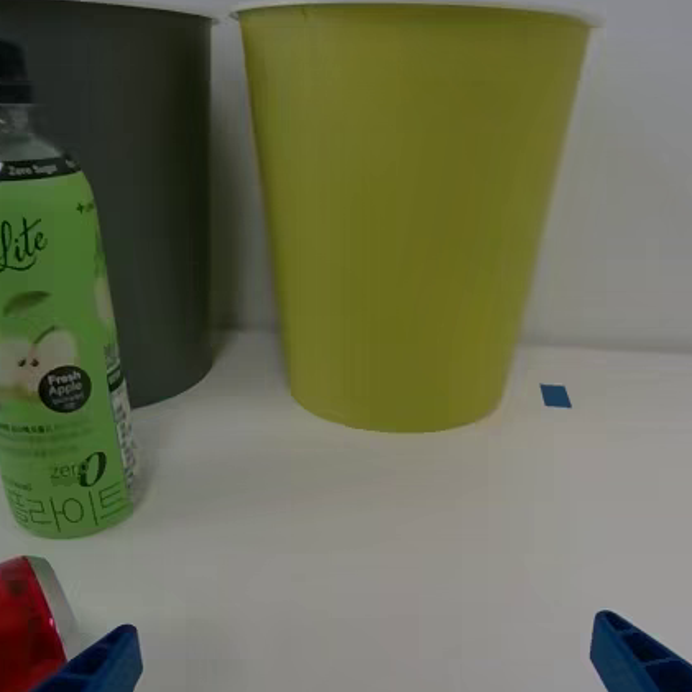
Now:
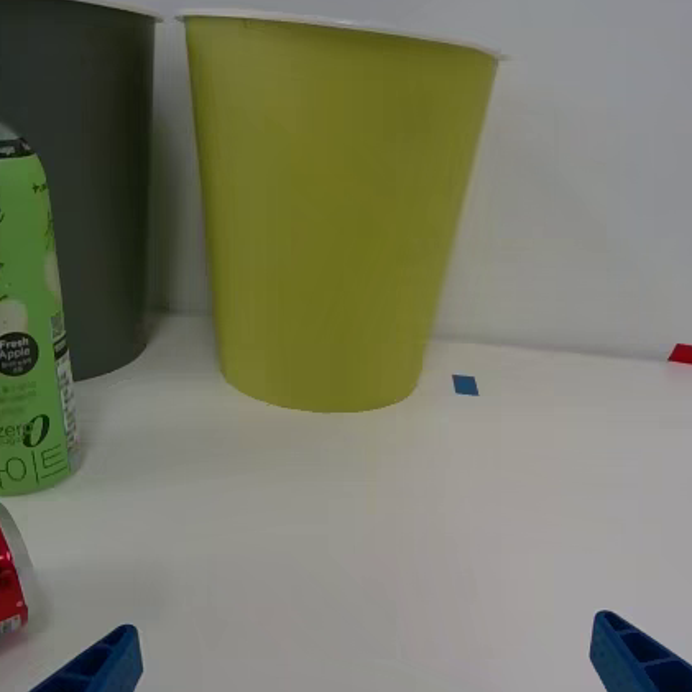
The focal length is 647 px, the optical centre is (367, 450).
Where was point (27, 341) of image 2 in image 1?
[78, 374]
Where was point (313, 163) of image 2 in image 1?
[381, 161]
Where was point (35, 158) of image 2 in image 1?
[80, 176]
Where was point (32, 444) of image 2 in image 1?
[88, 484]
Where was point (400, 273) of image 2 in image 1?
[481, 277]
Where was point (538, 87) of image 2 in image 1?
[629, 60]
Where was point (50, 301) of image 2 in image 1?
[101, 330]
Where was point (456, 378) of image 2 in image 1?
[544, 389]
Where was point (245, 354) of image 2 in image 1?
[313, 372]
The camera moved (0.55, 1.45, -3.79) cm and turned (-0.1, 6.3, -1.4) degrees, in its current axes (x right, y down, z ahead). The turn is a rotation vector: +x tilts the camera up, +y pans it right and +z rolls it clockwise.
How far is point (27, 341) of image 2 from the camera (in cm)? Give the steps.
Same point in image 1: (78, 374)
Lens distortion: small
Corrected for the turn = (78, 374) rotated by (0.1, -6.3, 1.4) degrees = (-10, 360)
Disparity in x = -10 - 27 = -37 px
Pixels from centre = -10 - 367 = -377 px
Depth = (focal length * move right - pixels from centre * move ahead) / disparity = (647 * 0.55 - (-377) * (-3.79)) / (-37) = (355.85 - 1428.83) / (-37) = -1072.98 / (-37) = 29.0 cm
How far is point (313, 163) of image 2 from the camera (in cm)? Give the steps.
Same point in image 1: (381, 161)
Lens distortion: small
Corrected for the turn = (381, 161) rotated by (0.1, -6.3, 1.4) degrees = (317, 158)
Disparity in y = 158 - 163 = -5 px, too small to triangulate
Depth by eye ~ 35.9 cm
